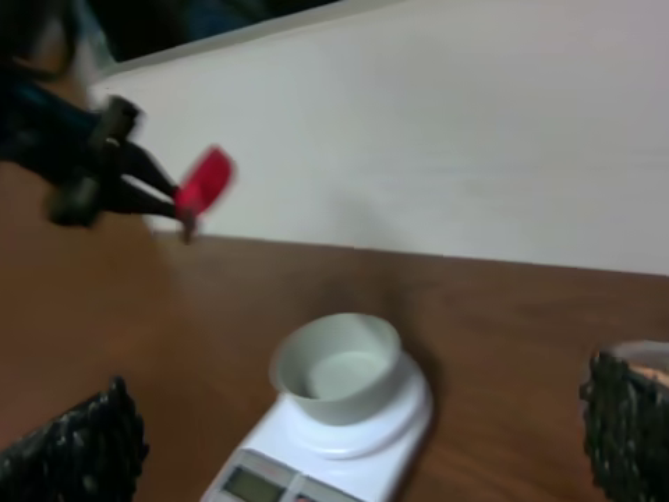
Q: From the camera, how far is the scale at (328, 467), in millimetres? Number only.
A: 391
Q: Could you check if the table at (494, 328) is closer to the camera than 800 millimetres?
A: yes
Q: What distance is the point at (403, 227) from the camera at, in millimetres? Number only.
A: 711
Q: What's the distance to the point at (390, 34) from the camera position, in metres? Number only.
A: 0.568
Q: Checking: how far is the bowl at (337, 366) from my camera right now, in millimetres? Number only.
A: 472
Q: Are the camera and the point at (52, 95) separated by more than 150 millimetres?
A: yes
